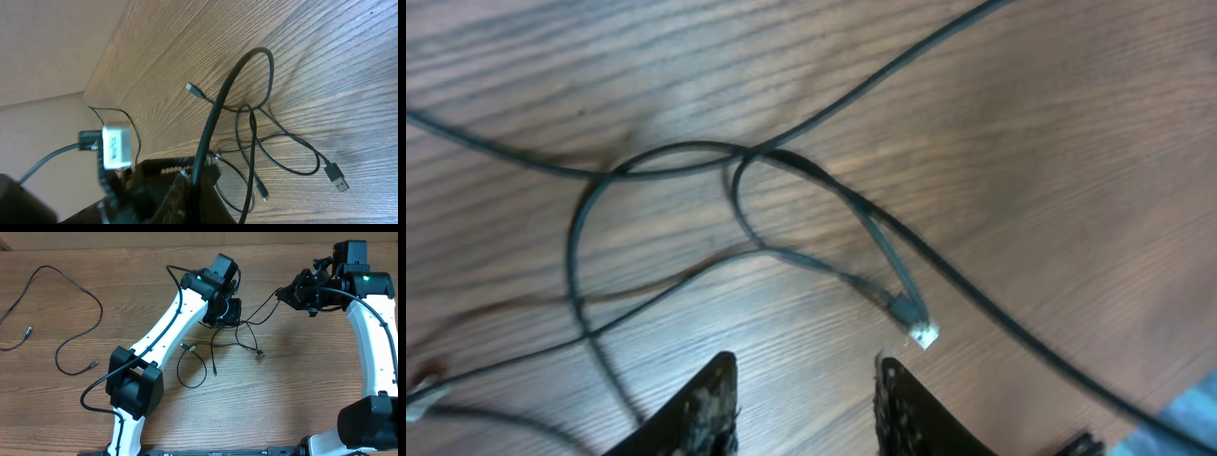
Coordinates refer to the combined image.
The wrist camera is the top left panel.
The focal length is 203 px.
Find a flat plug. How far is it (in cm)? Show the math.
Pixel: (336, 176)
Endpoints: (327, 163), (344, 191)
Apparent size = √((344 − 327)² + (191 − 163)²) = 33 px
True size ≈ 4.1 cm
Distance from the camera = focal length × true size ÷ apparent size = 203 × 4.1 ÷ 33 = 25.2 cm
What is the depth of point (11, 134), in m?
0.805
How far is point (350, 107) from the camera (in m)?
0.241
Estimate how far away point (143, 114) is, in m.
0.604
